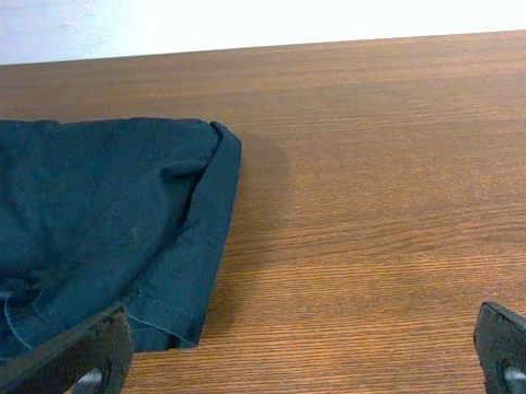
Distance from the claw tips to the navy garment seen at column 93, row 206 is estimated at 23.9 cm.
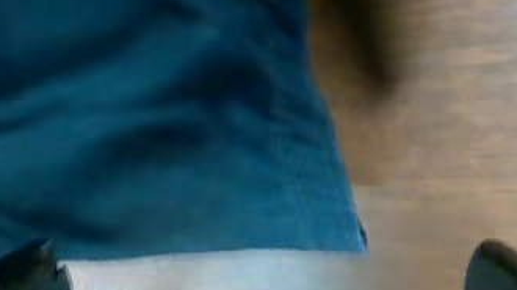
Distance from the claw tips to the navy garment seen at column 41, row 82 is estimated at 7.6 cm.
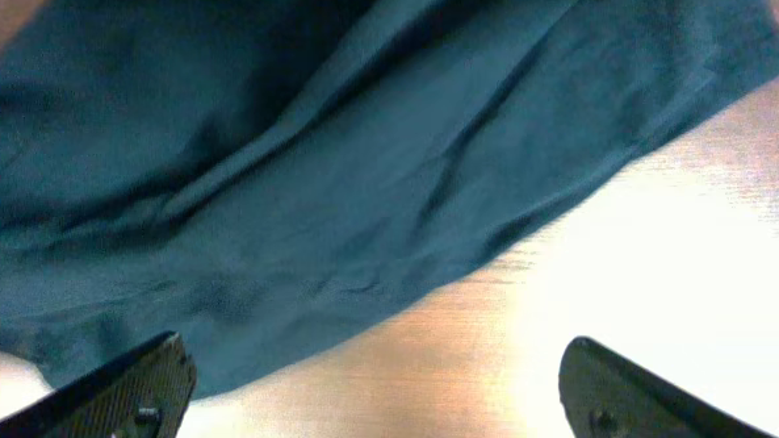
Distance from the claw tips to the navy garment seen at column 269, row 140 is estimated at 17.1 cm.
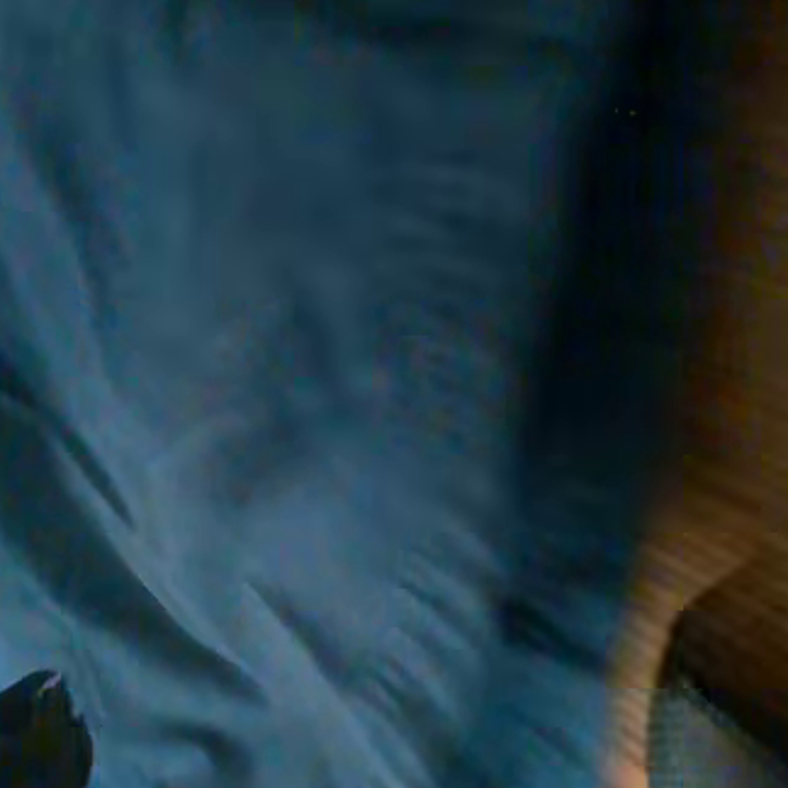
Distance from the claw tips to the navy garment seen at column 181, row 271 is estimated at 8.6 cm.
